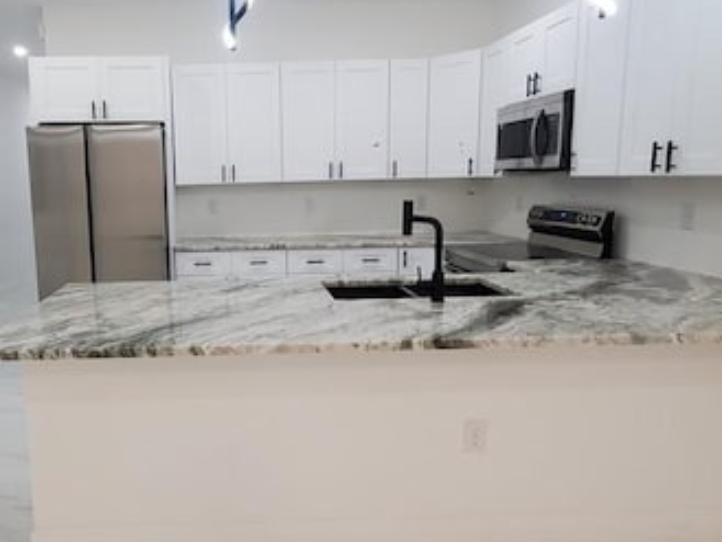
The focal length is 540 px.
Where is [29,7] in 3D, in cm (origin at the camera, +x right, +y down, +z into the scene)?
(-267, -212, 375)

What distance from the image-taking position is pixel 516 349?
2051 millimetres

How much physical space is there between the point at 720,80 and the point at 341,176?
95.8 inches

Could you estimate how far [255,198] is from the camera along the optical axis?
177 inches

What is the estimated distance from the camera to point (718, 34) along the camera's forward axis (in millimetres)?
2415

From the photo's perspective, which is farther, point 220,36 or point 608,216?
point 220,36

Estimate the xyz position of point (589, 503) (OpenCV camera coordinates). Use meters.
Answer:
(0.79, 0.86, 2.25)

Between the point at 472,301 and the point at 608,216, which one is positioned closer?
the point at 472,301

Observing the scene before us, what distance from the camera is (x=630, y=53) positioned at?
2.84m

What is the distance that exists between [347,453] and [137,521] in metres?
0.81

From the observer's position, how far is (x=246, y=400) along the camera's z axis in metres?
1.86

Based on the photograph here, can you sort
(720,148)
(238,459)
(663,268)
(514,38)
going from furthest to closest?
(514,38) → (663,268) → (720,148) → (238,459)

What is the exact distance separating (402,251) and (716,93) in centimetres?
217

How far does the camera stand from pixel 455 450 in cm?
209

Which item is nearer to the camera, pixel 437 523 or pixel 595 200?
pixel 437 523

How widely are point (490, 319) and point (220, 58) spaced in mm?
3352

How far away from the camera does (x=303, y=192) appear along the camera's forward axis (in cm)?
457

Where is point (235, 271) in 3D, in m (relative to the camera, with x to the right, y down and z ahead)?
(-0.99, 0.00, 3.95)

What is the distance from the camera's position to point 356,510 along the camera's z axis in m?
2.04

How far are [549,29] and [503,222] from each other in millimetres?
1620

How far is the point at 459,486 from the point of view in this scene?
212 centimetres

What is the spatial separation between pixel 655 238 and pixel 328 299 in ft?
6.52

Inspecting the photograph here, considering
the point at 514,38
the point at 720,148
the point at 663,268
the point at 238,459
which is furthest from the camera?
the point at 514,38
